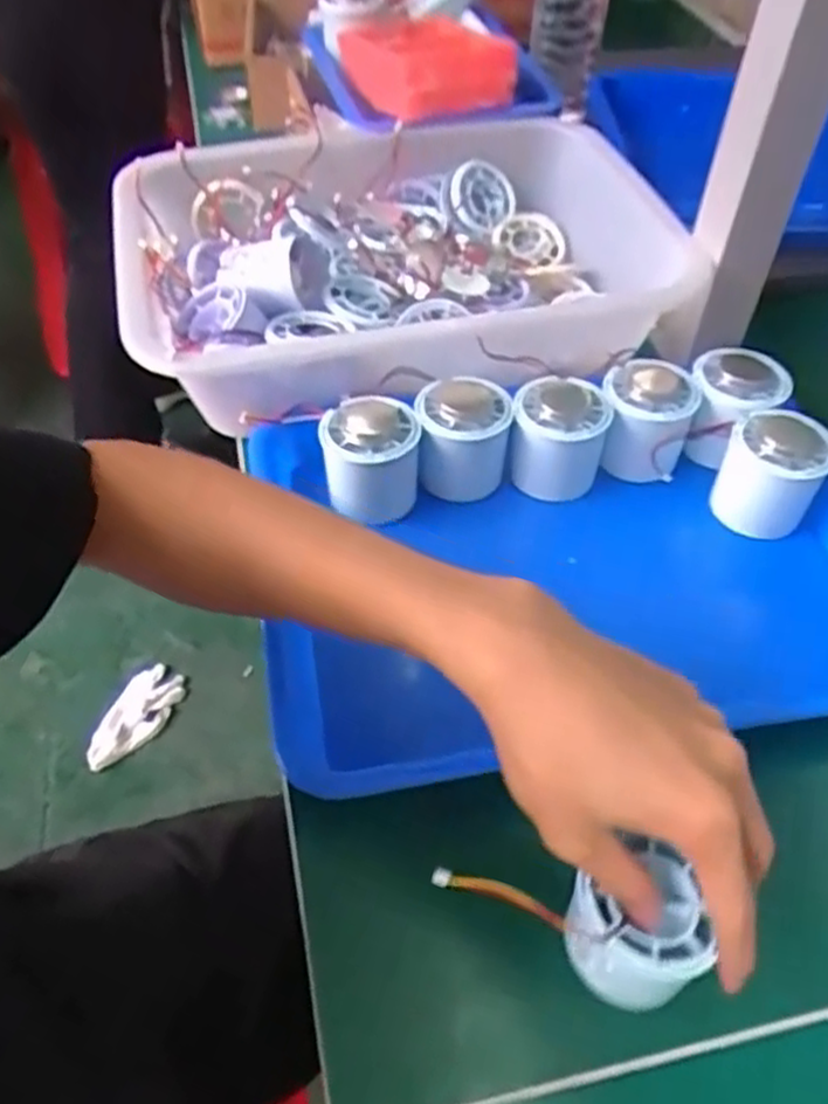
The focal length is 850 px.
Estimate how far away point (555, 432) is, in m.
0.48
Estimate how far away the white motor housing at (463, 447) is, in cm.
50.6
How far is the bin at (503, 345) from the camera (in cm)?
58.3
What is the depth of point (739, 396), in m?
0.49
